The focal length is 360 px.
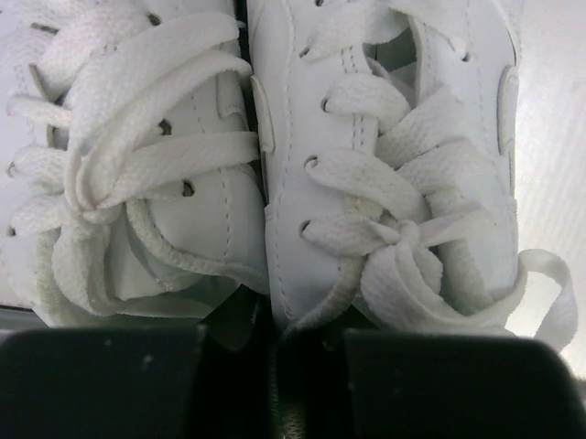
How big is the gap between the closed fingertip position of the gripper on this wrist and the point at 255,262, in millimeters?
41

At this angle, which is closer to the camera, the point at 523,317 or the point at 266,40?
the point at 266,40

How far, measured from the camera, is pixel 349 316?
84 mm

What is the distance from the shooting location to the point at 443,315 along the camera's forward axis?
0.086 meters

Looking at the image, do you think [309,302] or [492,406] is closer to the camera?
[492,406]

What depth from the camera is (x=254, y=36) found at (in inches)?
4.09

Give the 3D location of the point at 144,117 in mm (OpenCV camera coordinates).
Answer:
(-38, -26, 90)

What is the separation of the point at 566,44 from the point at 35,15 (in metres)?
0.191

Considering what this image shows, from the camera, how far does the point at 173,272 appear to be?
0.104 metres

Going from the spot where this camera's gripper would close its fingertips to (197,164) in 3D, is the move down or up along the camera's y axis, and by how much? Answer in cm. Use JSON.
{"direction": "up", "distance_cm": 3.4}

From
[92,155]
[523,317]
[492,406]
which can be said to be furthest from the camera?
[523,317]

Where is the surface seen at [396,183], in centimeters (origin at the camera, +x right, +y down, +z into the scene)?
(2.6, -1.0, 9.2)

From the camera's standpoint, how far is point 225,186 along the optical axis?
0.105 meters

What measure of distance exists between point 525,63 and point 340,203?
0.409 ft

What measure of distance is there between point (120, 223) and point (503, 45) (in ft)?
0.416

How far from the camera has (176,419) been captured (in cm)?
2.9

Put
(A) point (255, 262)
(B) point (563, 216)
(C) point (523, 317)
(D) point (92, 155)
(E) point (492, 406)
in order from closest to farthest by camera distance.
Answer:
(E) point (492, 406), (D) point (92, 155), (A) point (255, 262), (B) point (563, 216), (C) point (523, 317)

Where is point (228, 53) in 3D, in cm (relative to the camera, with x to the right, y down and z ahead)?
(-1.9, -4.9, 10.3)

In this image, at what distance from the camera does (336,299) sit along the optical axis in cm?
8.8

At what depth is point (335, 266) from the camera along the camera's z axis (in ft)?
0.299

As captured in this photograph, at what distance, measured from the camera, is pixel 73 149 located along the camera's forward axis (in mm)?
86

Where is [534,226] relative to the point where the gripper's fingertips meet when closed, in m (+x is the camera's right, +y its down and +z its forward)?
(0.127, -0.016, 0.034)

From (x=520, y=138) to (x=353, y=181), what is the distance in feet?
0.401

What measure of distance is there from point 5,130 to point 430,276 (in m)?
0.119

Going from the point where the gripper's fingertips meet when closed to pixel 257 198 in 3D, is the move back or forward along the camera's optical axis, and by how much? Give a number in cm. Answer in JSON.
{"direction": "back", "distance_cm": 3.9}
